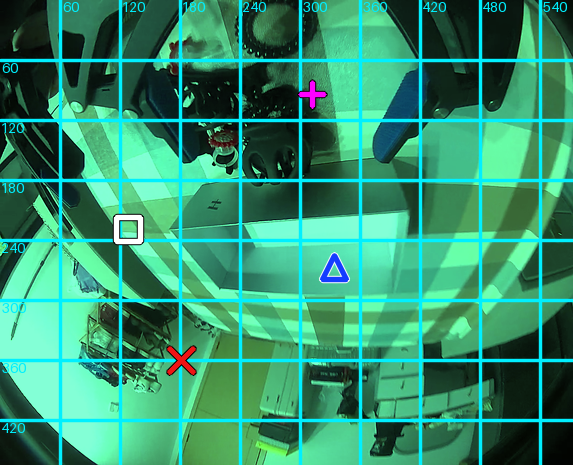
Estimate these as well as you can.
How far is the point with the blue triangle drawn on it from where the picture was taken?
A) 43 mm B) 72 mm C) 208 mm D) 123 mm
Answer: C
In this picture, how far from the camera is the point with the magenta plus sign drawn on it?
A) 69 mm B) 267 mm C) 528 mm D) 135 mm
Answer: D
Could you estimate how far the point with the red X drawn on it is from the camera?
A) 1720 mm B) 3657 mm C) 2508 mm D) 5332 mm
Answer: A
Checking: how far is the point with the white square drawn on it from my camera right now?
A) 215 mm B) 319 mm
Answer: B
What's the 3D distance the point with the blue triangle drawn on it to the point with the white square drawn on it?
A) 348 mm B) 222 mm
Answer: A
